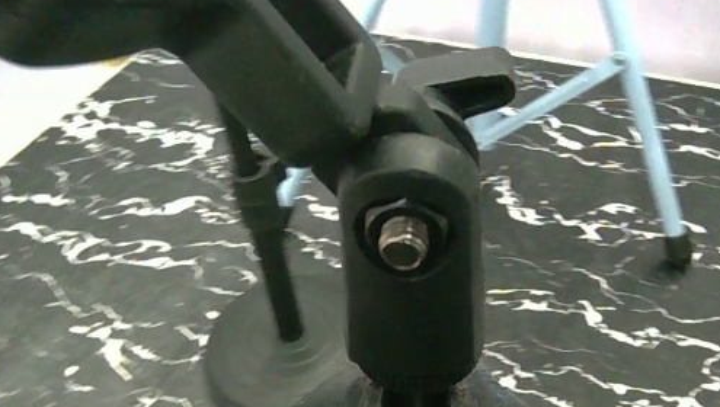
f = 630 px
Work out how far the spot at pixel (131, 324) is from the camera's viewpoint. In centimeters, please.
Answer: ~43.0 cm
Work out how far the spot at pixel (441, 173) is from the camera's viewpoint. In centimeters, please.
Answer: ~7.1 cm
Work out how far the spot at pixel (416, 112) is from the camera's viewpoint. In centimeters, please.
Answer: ~7.9 cm
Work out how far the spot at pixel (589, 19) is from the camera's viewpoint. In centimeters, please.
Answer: ~66.0 cm
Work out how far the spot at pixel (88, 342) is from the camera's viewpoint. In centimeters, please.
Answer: ~42.1 cm
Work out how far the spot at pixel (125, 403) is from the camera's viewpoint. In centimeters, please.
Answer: ~38.3 cm
